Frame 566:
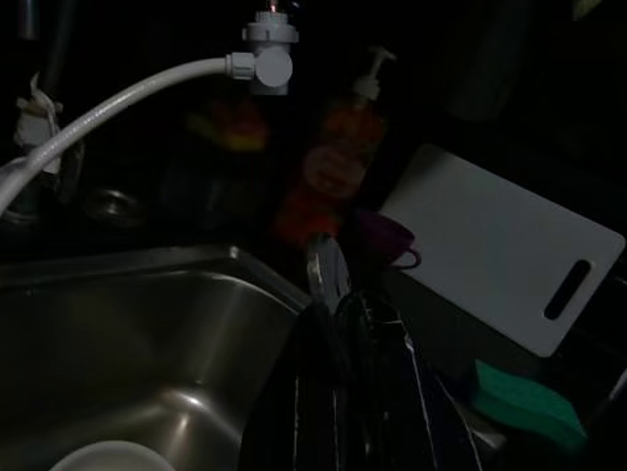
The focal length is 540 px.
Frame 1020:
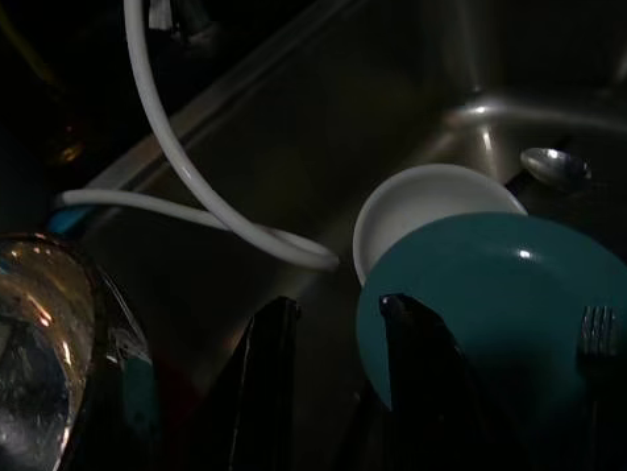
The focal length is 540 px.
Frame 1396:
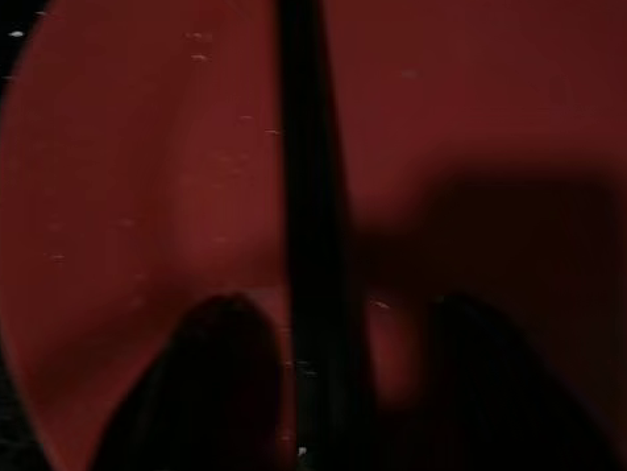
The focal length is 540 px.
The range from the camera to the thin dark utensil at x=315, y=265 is eleven centimetres.
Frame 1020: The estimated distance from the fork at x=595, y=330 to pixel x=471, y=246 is eleven centimetres.
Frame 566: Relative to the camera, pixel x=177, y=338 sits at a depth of sixty-one centimetres.
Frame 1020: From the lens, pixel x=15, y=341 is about eighteen centimetres away.
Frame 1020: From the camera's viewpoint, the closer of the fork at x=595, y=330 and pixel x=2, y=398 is pixel x=2, y=398.
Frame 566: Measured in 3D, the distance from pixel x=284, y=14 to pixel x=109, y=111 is fifteen centimetres.
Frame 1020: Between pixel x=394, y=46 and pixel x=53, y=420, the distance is forty-four centimetres.
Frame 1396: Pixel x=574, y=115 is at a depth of thirteen centimetres.
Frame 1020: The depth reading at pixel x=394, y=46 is fifty-one centimetres.
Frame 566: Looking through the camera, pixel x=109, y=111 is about thirty-five centimetres away.
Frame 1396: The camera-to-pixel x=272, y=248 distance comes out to eleven centimetres.
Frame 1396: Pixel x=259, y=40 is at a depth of twelve centimetres.
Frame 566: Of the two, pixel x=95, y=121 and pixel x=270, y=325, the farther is pixel x=270, y=325.
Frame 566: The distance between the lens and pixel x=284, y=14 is forty-one centimetres.
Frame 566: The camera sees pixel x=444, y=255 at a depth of eighty-one centimetres.
